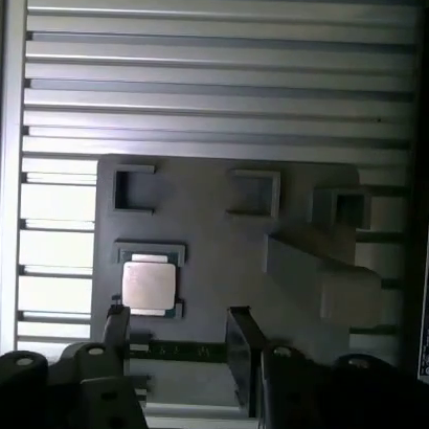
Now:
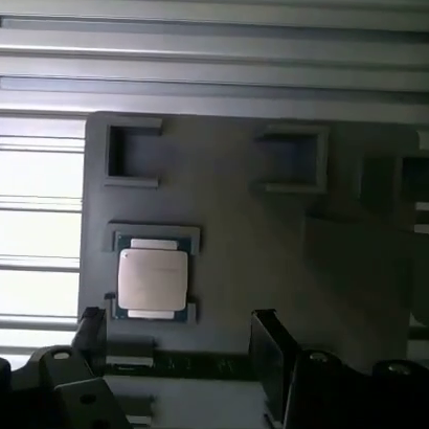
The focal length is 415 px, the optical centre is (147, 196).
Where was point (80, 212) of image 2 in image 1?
[92, 232]
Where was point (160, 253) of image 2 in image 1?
[154, 265]
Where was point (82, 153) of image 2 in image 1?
[94, 186]
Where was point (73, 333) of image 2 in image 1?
[90, 327]
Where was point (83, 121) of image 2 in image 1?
[95, 162]
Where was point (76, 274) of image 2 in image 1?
[90, 280]
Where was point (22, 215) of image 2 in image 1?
[47, 234]
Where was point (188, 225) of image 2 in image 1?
[176, 243]
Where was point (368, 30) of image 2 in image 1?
[320, 89]
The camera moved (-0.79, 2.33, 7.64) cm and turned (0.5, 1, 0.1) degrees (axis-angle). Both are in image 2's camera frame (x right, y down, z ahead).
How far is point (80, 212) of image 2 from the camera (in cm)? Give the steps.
In image 1: (92, 232)
Lens distortion: small
Corrected for the turn = (92, 232) rotated by (-0.5, -1, -0.1) degrees = (85, 236)
Parallax in y = 236 - 212 = 24 px
Pixels from centre = 236 - 196 = 40 px
Depth = (focal length * move down - pixels from centre * move ahead) / parallax = (415 * 2.33 - 40 * 7.64) / 24 = (966.95 - 305.6) / 24 = 661.35 / 24 = 27.6 cm
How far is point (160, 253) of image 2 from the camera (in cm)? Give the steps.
In image 1: (154, 265)
Lens distortion: small
Corrected for the turn = (154, 265) rotated by (-0.5, -1, -0.1) degrees = (147, 269)
Parallax in y = 269 - 253 = 16 px
Pixels from centre = 269 - 196 = 73 px
Depth = (focal length * move down - pixels from centre * move ahead) / parallax = (415 * 2.33 - 73 * 7.64) / 16 = (966.95 - 557.72) / 16 = 409.23 / 16 = 25.6 cm
